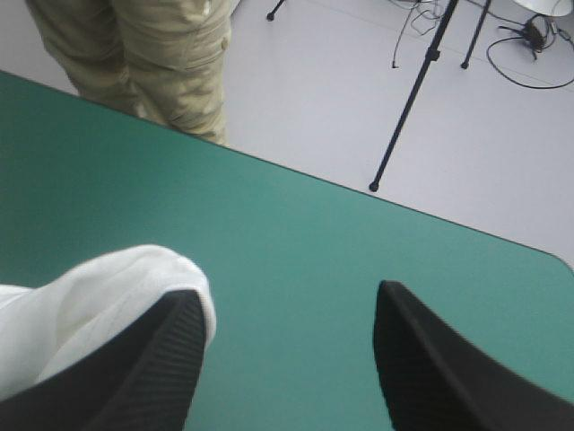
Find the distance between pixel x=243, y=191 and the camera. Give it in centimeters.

Around 39.8 cm.

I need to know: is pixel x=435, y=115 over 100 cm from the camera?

Yes.

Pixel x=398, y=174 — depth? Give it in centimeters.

Around 148.5 cm.

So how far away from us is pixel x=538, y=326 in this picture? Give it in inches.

Around 15.2 in.

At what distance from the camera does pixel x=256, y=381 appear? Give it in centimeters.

Around 31.0 cm.

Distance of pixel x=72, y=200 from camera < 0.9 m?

Yes.

